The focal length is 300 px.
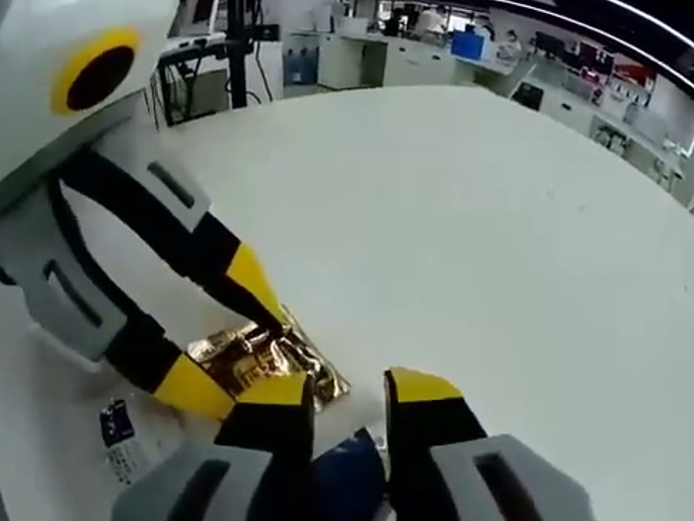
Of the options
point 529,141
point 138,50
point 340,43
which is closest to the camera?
point 138,50

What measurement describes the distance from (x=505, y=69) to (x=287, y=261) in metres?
2.599

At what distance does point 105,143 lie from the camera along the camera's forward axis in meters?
0.081

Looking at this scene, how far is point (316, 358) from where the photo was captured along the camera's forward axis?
149mm

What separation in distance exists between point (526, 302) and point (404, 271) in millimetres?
91

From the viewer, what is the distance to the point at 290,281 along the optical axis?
0.185 meters

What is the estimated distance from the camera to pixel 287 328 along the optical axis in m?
0.160

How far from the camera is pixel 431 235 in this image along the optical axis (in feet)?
0.740

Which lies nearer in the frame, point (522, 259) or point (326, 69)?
point (522, 259)

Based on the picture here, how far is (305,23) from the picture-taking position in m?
2.970

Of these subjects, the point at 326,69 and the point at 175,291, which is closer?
the point at 175,291

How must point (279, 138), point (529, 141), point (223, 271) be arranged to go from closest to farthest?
point (223, 271) < point (279, 138) < point (529, 141)

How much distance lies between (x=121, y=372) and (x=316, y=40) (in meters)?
4.076

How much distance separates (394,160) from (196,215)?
24.9cm

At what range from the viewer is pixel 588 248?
0.229 meters

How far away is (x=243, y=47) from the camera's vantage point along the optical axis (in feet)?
1.484

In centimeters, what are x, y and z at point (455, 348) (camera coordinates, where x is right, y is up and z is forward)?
(6.1, -5.0, 15.6)

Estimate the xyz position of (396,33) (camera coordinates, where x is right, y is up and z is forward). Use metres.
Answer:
(0.678, 3.117, 3.228)

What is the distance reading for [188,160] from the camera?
0.299m

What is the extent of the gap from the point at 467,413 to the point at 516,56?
4.896 metres

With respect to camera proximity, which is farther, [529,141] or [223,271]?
[529,141]

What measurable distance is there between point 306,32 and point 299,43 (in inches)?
7.37

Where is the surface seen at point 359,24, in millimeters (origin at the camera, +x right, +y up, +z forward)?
(135, 2712, 2681)
